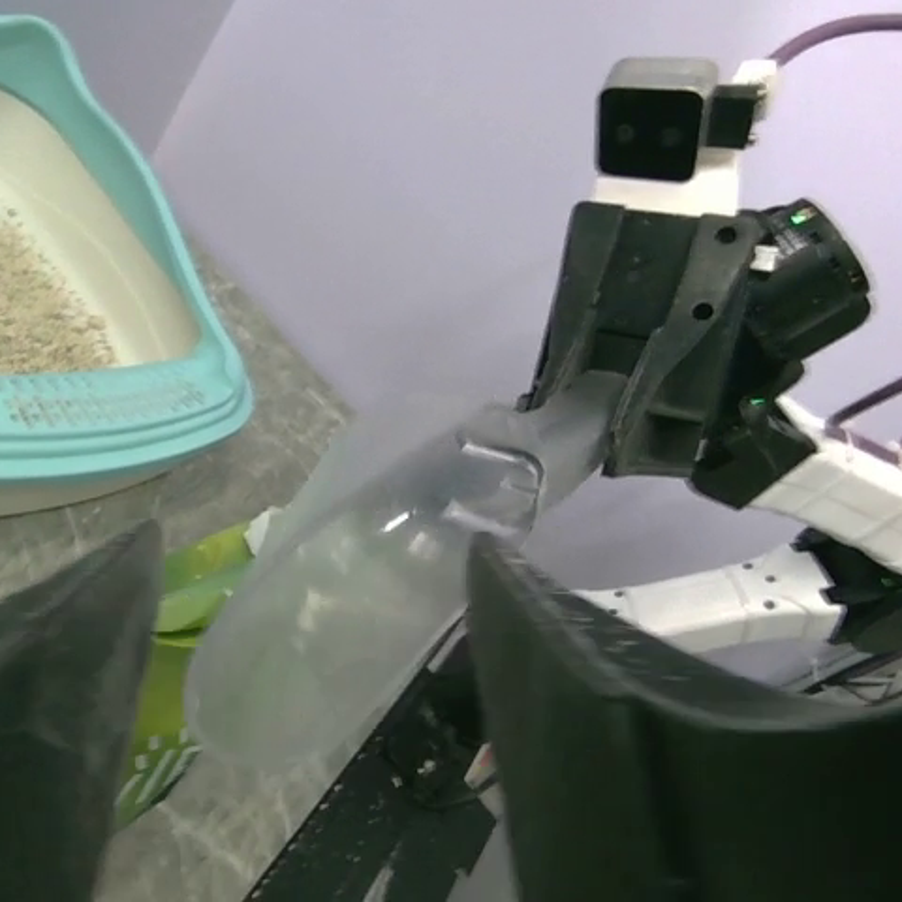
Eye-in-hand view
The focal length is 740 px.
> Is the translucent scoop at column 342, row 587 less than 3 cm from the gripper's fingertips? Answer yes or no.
yes
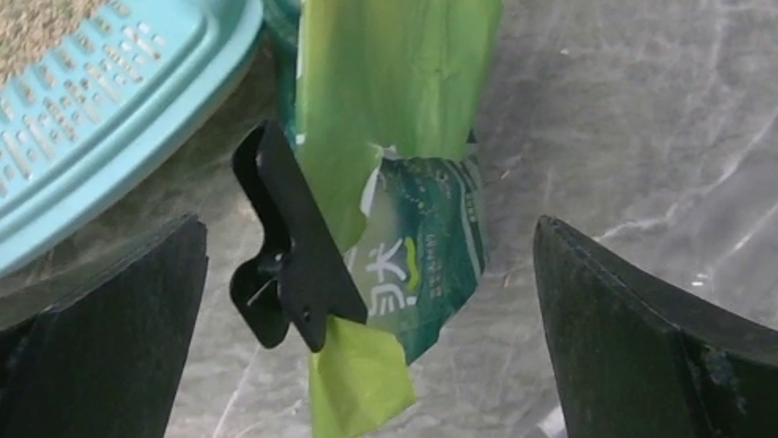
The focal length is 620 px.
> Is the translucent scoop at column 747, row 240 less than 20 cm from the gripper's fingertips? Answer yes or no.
no
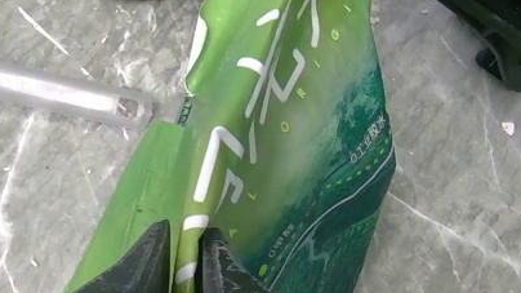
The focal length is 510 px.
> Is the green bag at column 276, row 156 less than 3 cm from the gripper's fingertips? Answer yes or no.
no
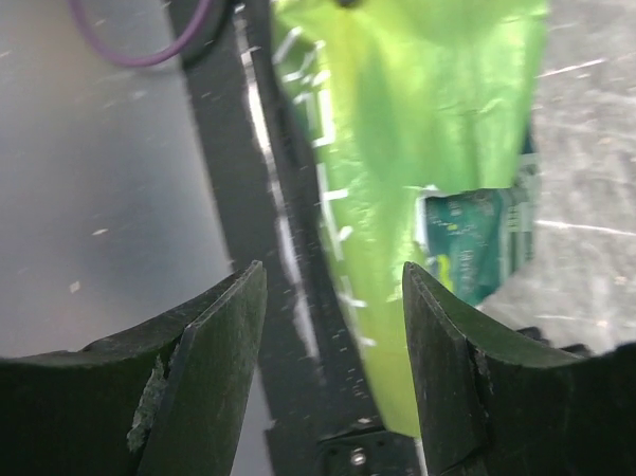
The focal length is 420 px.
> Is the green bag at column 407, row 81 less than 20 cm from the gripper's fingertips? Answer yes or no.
yes
